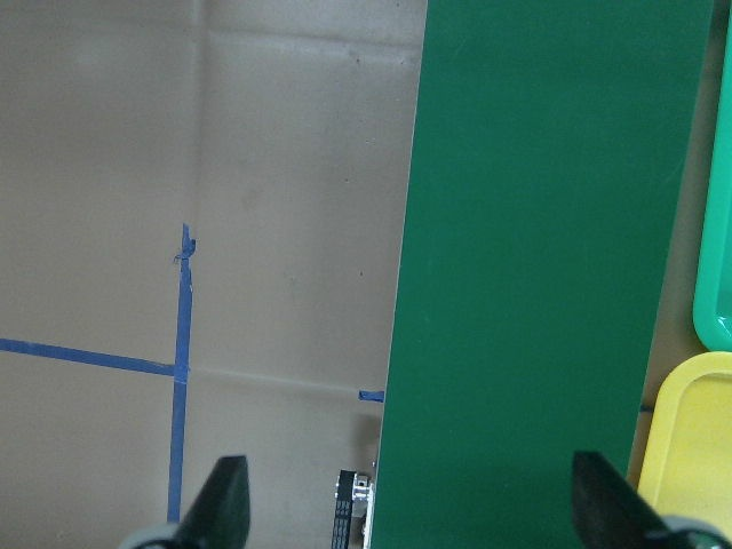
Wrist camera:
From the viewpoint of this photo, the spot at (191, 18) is 37 cm away.
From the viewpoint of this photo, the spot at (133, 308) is 40 cm away.
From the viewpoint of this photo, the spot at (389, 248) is 38 cm away.
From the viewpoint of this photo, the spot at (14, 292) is 41 cm away.
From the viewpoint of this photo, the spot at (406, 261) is 31 cm away.
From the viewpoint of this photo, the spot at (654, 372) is 37 cm away.
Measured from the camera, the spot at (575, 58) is 28 cm away.
